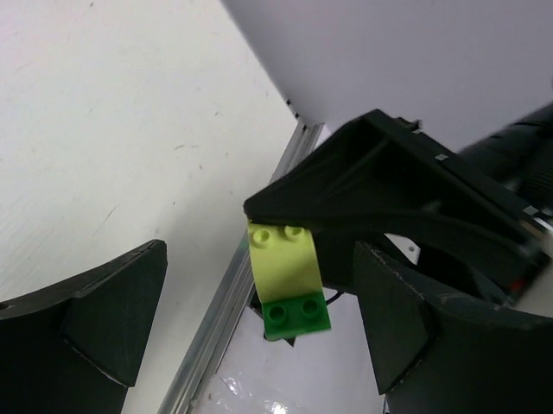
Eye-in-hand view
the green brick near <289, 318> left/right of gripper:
Right
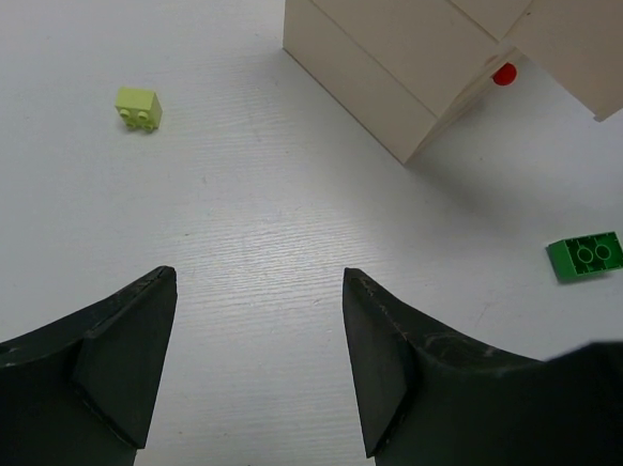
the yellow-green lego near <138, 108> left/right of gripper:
Left
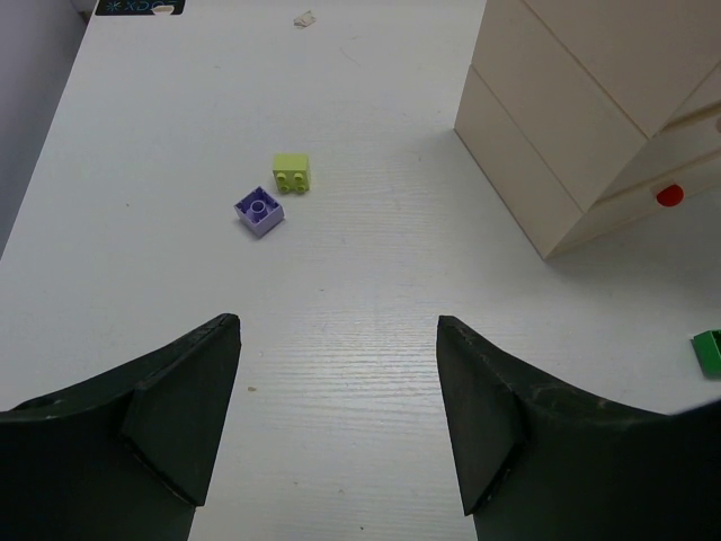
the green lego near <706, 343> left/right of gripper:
Right
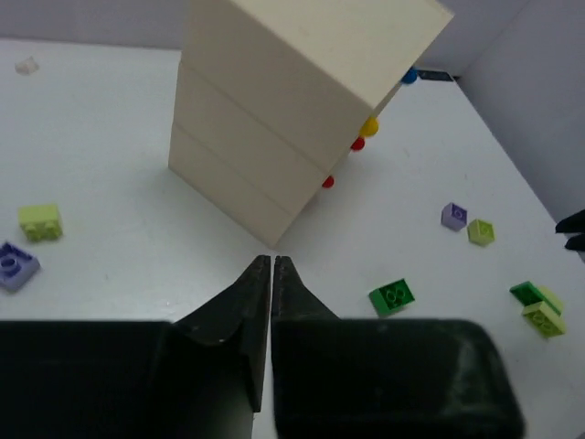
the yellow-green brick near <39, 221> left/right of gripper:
Left
